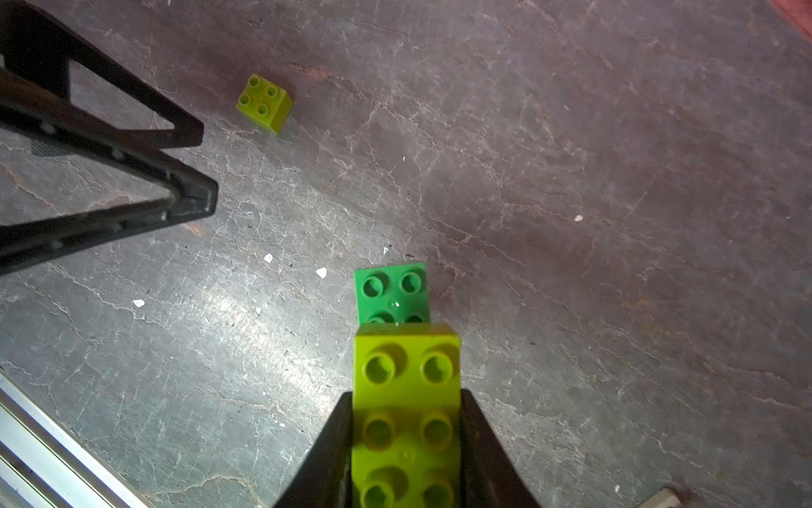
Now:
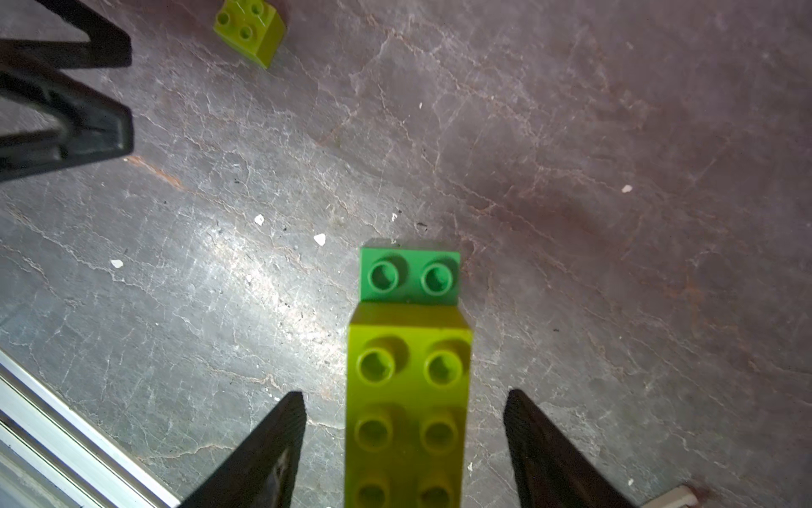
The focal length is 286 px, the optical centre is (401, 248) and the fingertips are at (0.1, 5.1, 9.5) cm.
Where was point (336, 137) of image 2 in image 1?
[334, 186]
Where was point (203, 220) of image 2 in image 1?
[219, 261]
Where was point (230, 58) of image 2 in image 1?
[247, 127]
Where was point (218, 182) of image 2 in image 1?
[233, 228]
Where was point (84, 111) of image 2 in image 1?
[189, 185]
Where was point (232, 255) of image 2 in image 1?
[243, 290]
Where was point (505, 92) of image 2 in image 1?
[471, 146]
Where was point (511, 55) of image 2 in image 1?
[474, 118]
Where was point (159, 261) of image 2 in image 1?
[177, 299]
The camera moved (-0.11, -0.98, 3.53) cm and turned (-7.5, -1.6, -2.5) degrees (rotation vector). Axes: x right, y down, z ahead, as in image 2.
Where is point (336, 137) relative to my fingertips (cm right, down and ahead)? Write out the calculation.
In image 1: (334, 186)
Lens distortion: small
With the camera's turn undone = (334, 186) rotated by (7.5, 1.6, 2.5) degrees = (344, 143)
Disparity in x = 344 - 336 = 8 px, too small to triangulate
Estimated depth ≈ 21.6 cm
Right of the camera ≈ -5.0 cm
Down from the camera ≈ -7.8 cm
Offset = (right, down, depth) - fingertips = (-5.0, -7.8, 21.6) - (0.1, 5.1, 9.5) = (-5.1, -12.9, 12.1) cm
Between the fingers? no
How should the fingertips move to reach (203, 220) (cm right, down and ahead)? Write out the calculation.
In image 1: (219, 261)
Lens distortion: small
With the camera's turn undone = (219, 261) rotated by (7.5, 1.6, 2.5) degrees = (230, 216)
Disparity in x = 230 - 203 = 27 px
Pixels from centre = 230 - 401 = -171 px
Depth = (focal length · move right - pixels from centre · move ahead) / disparity = (286 · (-0.11) - (-171) · 3.53) / 27 = (-31.46 - (-603.63)) / 27 = 572.17 / 27 = 21.2 cm
Right of the camera ≈ -14.8 cm
Down from the camera ≈ -1.9 cm
Offset = (right, down, depth) - fingertips = (-14.8, -1.9, 21.2) - (0.1, 5.1, 9.5) = (-14.9, -7.0, 11.7) cm
Between the fingers? no
